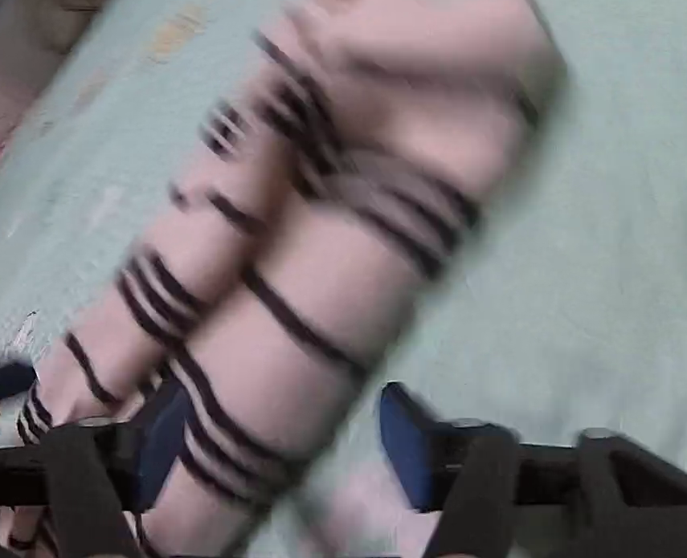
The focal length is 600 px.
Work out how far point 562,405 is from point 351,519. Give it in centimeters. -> 6.3
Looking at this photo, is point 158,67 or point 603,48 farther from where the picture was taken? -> point 158,67
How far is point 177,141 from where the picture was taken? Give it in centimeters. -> 41.5
